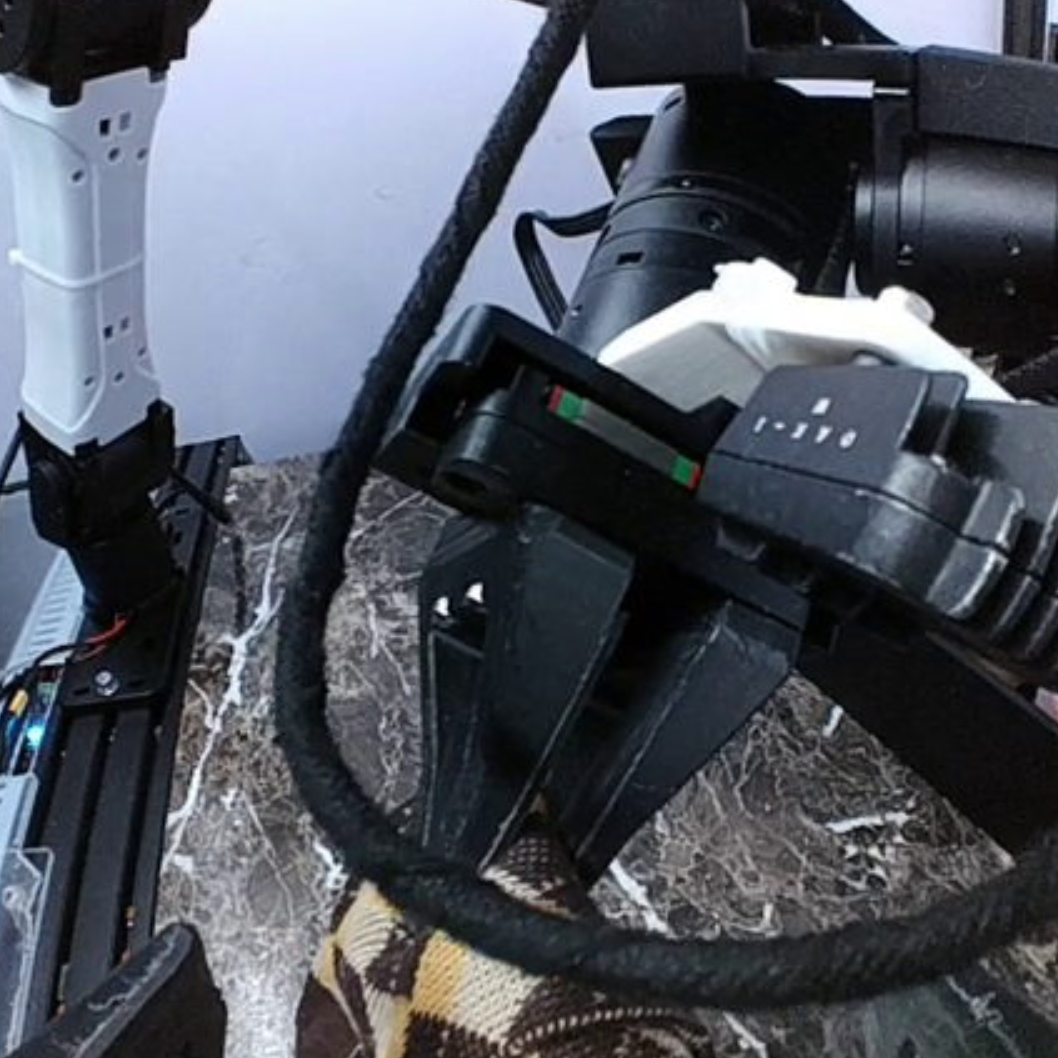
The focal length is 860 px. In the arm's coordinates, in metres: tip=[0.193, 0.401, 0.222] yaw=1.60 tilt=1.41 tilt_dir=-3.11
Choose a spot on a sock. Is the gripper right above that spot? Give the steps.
Sock: at (493, 1056)
Where the gripper would land: (551, 1026)
Offset right in the picture ≈ -0.008 m
Offset up in the picture ≈ -0.004 m
Picture right, in the arm's axes = (cos(yaw), sin(yaw)) = (cos(1.60), sin(1.60)) = (-0.029, 1.000)
Picture up, in the arm's axes = (-sin(yaw), cos(yaw)) = (-1.000, -0.029)
Move = offset right * picture right + offset up * picture up = -0.008 * (-0.029, 1.000) + (-0.004) * (-1.000, -0.029) = (0.004, -0.008) m
Target = tip + move = (0.193, 0.401) + (0.004, -0.008) = (0.197, 0.393) m
Length of the move = sqrt(0.004^2 + (-0.008)^2) = 0.009 m
Lined up (within 0.02 m)? 0.009 < 0.02, so yes
